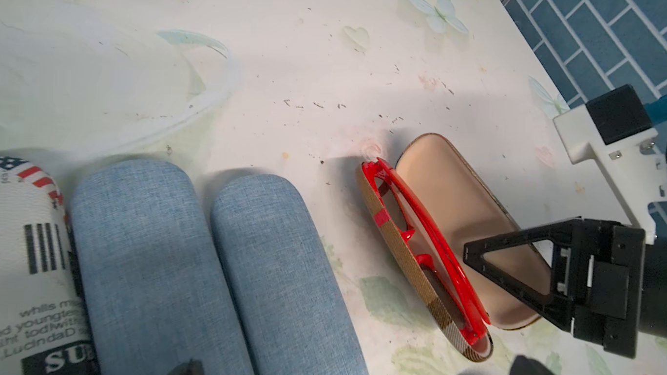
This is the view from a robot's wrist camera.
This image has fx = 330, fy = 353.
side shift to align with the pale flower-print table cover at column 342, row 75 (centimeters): left by 1.5
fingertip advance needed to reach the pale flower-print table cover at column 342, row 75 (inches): 11.5
